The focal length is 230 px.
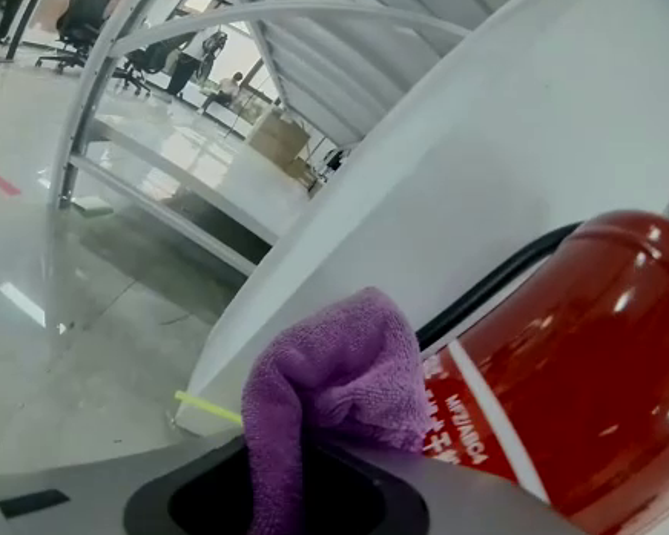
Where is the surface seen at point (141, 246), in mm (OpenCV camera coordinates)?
(-384, -60, 376)

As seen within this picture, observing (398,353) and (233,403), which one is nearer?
(398,353)

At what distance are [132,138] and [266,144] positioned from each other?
5.563 ft

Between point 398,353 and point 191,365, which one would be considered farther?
point 191,365

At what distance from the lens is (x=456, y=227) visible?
5.39 inches

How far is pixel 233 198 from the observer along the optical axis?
0.401 m

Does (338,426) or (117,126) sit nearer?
(338,426)

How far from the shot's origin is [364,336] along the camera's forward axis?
0.097 m

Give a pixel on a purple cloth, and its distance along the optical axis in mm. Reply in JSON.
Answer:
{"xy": [327, 394], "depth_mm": 89}

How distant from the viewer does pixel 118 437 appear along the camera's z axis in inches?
5.28

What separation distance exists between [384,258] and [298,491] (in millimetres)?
127

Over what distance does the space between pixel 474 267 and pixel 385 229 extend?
6.9cm

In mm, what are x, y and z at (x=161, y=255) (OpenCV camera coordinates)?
(-353, -38, 403)

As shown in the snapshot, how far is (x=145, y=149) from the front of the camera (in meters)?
0.308

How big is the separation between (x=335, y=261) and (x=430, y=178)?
2.73 inches

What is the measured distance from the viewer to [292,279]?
0.165 m

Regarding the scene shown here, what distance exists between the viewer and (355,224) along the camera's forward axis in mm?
133

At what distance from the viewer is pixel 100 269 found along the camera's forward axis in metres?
0.264
